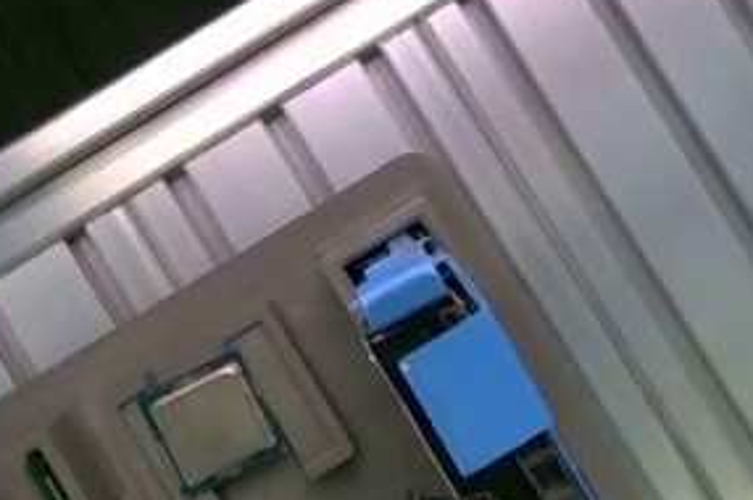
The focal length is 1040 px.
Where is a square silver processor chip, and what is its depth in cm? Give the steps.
Position in the image: (211, 425)
Endpoints: (189, 379), (235, 471)
Size in pixels = sqrt((235 - 189)**2 + (471 - 379)**2) = 103 px
Actual size ~ 3.3 cm
Depth = focal length * actual size / size in pixels = 1040 * 3.3 / 103 = 33.3 cm
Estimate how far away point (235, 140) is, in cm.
35.8
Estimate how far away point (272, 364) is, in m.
0.342
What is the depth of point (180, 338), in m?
0.349
